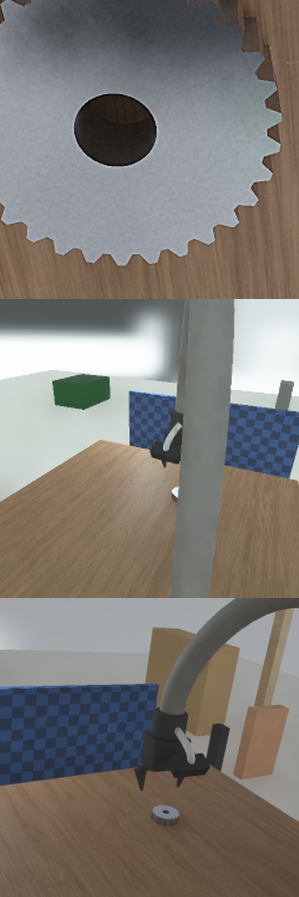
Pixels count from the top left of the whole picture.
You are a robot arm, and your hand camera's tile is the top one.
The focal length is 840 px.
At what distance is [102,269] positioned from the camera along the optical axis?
0.184 metres

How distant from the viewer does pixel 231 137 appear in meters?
0.148

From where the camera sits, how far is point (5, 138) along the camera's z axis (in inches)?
5.94

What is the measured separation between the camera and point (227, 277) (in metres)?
0.183

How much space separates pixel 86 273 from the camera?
0.185 metres

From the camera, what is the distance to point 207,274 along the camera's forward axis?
0.183 m
